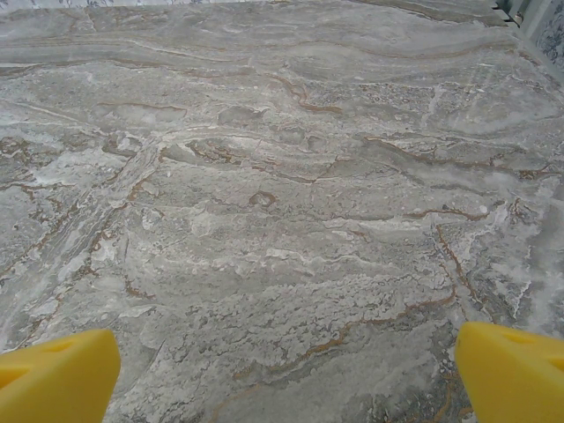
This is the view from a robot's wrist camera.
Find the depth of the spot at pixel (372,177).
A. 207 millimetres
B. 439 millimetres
A
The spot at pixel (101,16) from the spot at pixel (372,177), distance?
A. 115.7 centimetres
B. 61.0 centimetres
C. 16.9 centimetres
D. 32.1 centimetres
D
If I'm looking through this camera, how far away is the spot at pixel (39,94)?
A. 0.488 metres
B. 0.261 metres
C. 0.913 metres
B
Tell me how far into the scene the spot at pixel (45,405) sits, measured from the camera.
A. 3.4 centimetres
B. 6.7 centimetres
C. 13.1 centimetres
B
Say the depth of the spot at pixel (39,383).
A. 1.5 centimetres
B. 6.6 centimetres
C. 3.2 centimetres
B
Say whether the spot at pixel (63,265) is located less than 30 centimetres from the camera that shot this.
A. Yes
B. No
A
